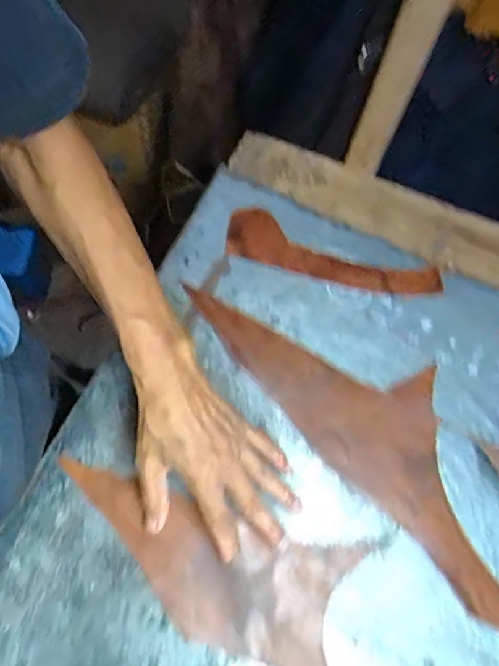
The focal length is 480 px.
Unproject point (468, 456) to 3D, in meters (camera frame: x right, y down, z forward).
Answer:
(0.194, 0.109, 0.439)

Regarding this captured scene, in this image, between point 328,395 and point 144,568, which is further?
point 328,395

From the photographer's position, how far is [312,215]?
523 mm

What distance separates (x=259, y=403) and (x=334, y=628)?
7.52 inches

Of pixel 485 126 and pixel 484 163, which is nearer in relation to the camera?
pixel 485 126

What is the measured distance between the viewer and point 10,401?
0.337 m

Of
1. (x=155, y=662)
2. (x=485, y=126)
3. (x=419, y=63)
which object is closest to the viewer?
(x=155, y=662)

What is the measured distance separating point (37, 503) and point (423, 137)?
52.9cm

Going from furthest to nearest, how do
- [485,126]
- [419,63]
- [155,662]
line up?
[419,63], [485,126], [155,662]

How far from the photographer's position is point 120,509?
1.306ft

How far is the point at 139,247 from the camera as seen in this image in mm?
377

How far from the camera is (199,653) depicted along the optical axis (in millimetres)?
367

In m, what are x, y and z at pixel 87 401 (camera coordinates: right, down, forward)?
(-0.148, 0.063, 0.432)

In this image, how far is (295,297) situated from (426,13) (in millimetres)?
262

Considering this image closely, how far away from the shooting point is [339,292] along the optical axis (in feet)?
1.655

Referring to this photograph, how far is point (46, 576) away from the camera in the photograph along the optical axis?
1.224 ft

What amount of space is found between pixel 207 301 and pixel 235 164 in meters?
0.183

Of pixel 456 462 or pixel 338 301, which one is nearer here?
pixel 456 462

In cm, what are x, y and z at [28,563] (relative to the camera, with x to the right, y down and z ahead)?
(-17.6, 18.3, 37.4)

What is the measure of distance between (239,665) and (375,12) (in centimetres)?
54.5

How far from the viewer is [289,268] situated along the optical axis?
51.3cm

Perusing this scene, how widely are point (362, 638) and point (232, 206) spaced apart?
0.416 metres

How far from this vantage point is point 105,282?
0.359 metres
